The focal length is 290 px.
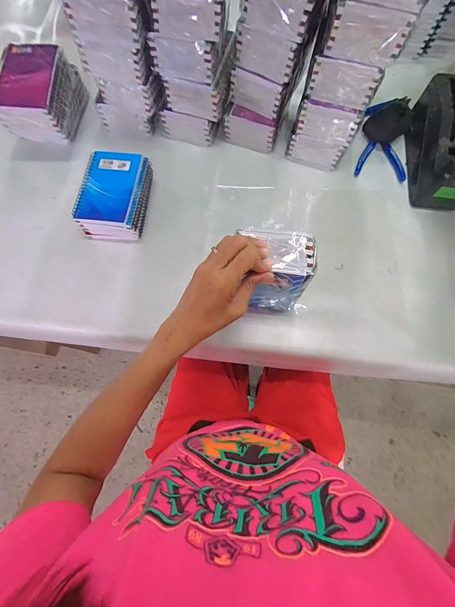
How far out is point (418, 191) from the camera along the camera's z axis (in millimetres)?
480

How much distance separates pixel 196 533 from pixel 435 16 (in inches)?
33.77

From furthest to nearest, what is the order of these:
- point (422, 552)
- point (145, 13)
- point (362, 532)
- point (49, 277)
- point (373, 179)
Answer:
point (373, 179) > point (49, 277) > point (145, 13) > point (362, 532) > point (422, 552)

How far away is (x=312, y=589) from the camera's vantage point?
0.177 meters

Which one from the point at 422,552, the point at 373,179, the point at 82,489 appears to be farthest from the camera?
the point at 373,179

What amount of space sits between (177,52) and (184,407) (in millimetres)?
613

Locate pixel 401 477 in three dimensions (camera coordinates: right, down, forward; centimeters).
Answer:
(62.4, 62.4, 103.4)

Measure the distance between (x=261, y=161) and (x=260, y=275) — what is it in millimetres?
311

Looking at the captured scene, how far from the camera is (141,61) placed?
41.4cm

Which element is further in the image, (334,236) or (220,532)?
(334,236)

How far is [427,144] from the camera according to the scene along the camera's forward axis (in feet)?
1.553

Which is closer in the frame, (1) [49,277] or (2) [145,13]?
(2) [145,13]

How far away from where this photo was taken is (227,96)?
479 mm

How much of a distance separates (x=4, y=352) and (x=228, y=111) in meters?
1.186

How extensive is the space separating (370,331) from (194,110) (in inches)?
18.09

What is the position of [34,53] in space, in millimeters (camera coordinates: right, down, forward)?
(-299, -386, 445)

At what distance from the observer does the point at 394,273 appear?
18.14 inches

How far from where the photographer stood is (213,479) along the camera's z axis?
27.1 centimetres

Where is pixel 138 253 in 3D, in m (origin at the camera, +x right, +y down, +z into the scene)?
(-0.147, -0.082, 0.473)

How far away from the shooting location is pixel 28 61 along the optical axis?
0.438 metres

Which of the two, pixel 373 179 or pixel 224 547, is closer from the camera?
pixel 224 547

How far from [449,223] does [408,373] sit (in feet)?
0.883

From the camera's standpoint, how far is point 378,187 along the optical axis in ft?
1.682
